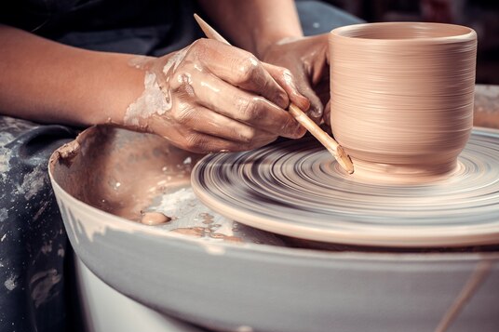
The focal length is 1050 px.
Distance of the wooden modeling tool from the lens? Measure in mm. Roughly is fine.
It's roughly 726 mm from the lens.
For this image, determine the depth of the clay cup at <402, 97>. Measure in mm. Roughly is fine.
I'd estimate 675 mm.
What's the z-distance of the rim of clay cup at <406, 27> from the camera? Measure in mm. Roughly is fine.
I'd estimate 753 mm.
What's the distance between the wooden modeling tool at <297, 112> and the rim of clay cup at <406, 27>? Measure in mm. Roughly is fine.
Somewhere around 105 mm.
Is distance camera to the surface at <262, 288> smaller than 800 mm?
Yes
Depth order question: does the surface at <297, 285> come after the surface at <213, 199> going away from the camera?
No
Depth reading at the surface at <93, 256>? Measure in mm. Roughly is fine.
That's 635 mm.
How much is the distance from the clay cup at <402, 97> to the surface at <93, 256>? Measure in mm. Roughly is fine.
It's about 220 mm.
